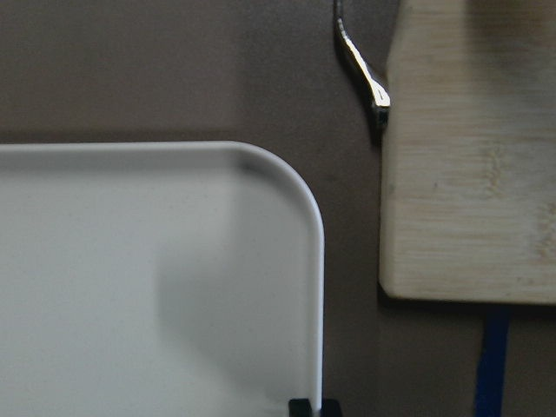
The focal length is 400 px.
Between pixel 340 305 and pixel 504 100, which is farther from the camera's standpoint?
pixel 340 305

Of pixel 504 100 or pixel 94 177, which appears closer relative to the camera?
pixel 504 100

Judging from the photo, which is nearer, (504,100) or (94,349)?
(504,100)

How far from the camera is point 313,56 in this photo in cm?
14.7

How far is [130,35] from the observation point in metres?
0.15

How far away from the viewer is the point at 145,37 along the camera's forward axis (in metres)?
0.15

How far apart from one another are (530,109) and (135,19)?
142 millimetres

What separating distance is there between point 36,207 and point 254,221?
0.09 metres

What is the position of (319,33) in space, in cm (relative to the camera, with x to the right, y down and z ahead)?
(1.5, -6.3, 14.6)

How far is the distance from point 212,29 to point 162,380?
0.449ft

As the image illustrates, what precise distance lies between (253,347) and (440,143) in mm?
100

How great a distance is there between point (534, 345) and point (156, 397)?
0.475 feet

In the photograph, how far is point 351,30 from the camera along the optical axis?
0.14 metres

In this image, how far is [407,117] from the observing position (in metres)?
0.13

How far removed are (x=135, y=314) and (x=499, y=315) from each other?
5.42 inches

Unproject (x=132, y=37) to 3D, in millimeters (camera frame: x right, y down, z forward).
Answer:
(-56, -65, 153)

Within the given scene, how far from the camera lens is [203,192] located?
15.3 centimetres

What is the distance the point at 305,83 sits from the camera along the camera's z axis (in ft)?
0.48

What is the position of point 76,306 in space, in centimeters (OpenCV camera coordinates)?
(-8.0, 3.9, 16.0)

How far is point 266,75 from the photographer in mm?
149

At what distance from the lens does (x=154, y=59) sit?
0.15 metres
